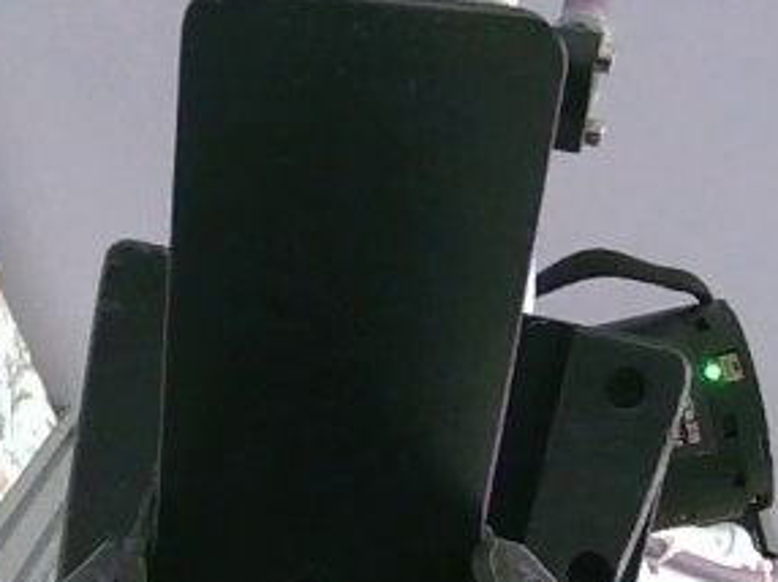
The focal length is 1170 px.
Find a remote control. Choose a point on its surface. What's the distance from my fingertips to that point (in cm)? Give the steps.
Where the fingertips would meet: at (320, 565), depth: about 14.9 cm
Remote control: at (368, 99), depth: about 11.5 cm
Ahead = object depth - fingertip depth = 11.5 - 14.9 = -3.4 cm
Right of the fingertips: about 0.5 cm
Down from the fingertips: about -5.0 cm
Straight-line distance = sqrt(ahead^2 + right^2 + down^2) = sqrt((-3.4)^2 + 0.5^2 + (-5.0)^2) = 6.1 cm
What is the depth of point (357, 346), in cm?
12.5
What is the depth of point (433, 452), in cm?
12.9
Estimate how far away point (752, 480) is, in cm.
28.5
